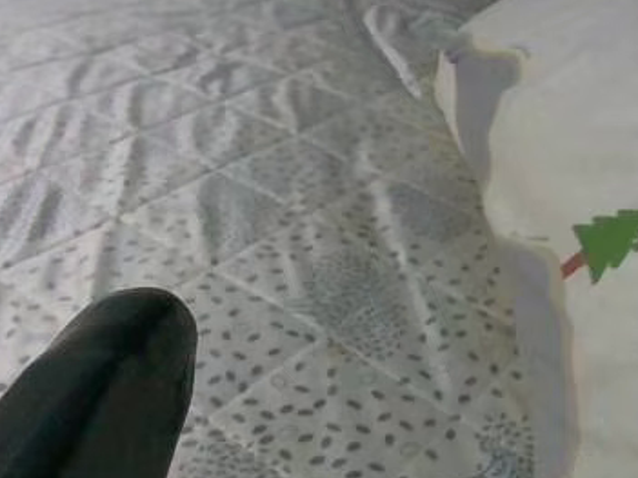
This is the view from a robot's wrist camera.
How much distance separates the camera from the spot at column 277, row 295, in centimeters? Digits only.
48.7
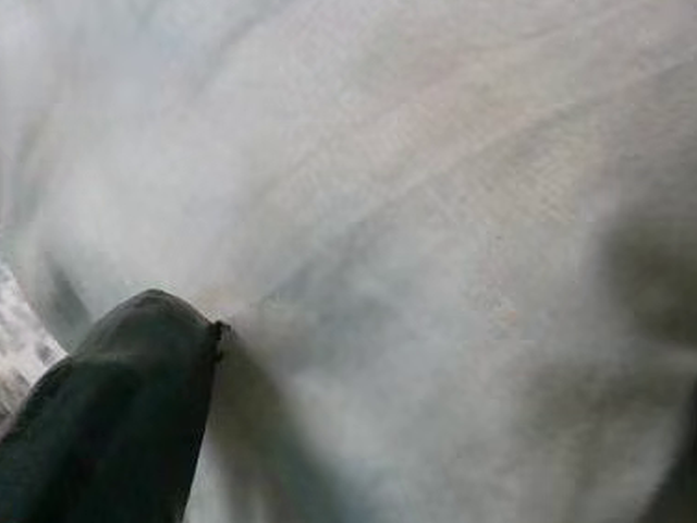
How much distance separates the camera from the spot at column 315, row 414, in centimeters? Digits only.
9.4
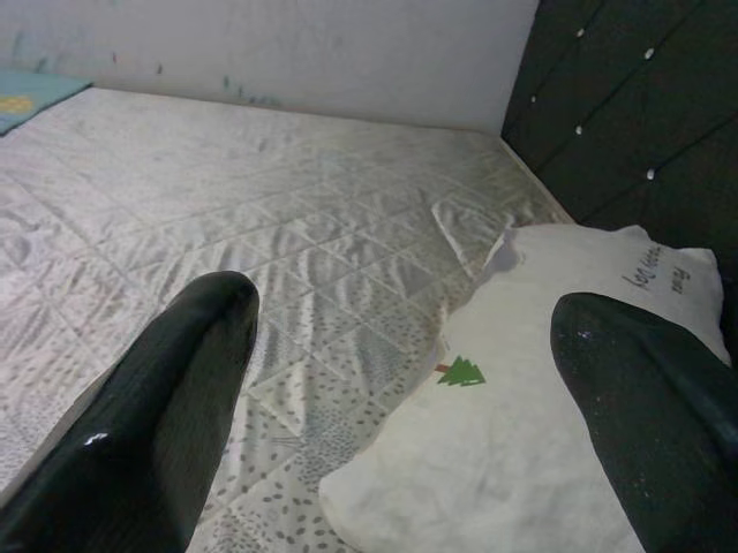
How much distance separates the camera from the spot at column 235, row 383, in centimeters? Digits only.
9.2
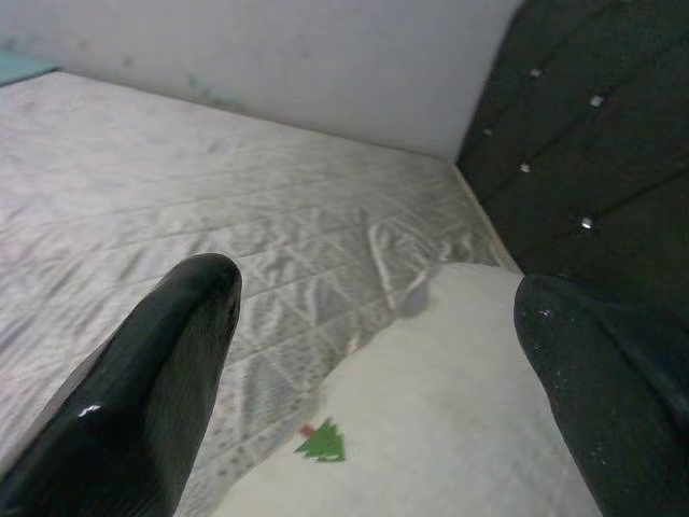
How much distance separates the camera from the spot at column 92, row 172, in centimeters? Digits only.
83.9
